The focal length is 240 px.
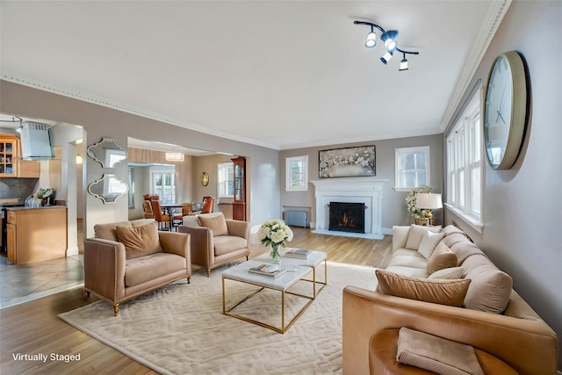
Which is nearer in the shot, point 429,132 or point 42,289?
point 42,289

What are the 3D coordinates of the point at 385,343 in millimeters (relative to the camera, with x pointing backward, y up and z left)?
(-1217, -790, -526)

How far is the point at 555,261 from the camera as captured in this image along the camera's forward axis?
1195mm

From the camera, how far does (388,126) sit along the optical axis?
17.7 ft

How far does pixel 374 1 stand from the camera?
5.62 feet

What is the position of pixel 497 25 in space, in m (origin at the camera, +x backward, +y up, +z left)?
(-1.90, 1.28, -1.71)

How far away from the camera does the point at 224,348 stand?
6.29 ft

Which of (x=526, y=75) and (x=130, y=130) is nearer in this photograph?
(x=526, y=75)

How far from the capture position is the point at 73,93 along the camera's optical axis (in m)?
3.22

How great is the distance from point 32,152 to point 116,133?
2374mm

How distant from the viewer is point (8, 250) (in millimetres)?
3967

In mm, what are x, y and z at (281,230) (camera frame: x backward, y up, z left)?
(-2717, -486, -5)

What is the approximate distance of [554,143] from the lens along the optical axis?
46.6 inches

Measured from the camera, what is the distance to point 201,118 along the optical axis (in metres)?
4.57

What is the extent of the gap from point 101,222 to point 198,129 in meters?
2.51

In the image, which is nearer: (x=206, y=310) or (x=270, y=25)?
(x=270, y=25)

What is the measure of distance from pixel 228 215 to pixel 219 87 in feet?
19.8

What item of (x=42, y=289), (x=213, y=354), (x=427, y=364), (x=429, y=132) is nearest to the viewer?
(x=427, y=364)

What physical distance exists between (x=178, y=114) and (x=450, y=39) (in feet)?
13.0

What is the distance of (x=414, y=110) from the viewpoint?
4.25 m

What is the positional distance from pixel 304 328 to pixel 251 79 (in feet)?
9.08

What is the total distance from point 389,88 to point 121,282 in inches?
156

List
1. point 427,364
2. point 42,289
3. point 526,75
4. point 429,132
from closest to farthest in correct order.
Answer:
point 427,364
point 526,75
point 42,289
point 429,132
